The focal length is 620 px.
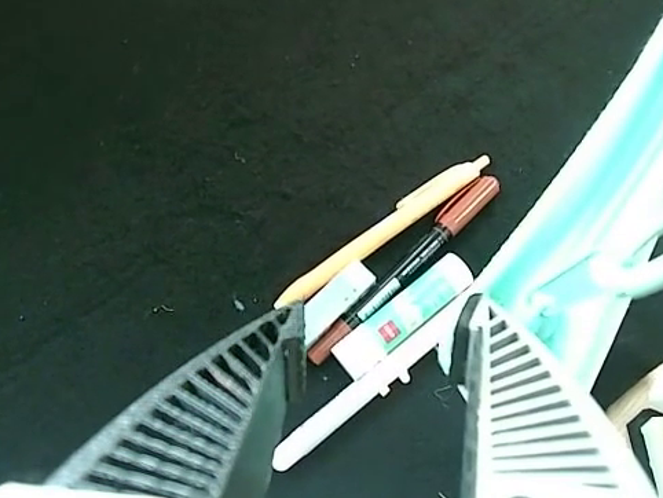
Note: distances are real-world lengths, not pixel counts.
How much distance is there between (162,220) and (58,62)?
10.2 cm

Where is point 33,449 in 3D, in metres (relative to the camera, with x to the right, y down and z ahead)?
(-0.138, 0.092, 0.299)

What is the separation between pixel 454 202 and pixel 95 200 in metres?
0.18

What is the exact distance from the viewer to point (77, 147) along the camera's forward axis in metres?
0.32

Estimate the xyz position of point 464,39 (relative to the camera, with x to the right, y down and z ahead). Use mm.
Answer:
(72, -114, 334)

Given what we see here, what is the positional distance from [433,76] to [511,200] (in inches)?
3.06

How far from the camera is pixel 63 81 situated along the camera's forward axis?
32.6cm

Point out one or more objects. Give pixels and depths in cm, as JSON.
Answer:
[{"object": "white pen", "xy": [348, 412], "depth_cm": 29.9}, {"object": "white stick", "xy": [427, 295], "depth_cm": 30.4}, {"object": "brown marker", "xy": [454, 215], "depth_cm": 31.2}, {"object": "black table", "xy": [128, 105], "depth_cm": 32.5}, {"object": "stationery", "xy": [400, 300], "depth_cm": 30.4}, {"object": "orange pen", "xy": [396, 224], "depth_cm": 31.0}]

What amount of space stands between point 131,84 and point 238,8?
7.0 centimetres

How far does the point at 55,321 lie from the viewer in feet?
1.01

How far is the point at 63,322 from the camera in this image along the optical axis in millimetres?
309

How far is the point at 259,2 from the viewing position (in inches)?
13.19

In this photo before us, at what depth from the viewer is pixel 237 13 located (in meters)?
0.33

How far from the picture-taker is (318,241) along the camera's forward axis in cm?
31.5

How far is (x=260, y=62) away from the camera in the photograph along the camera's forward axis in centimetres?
33.0
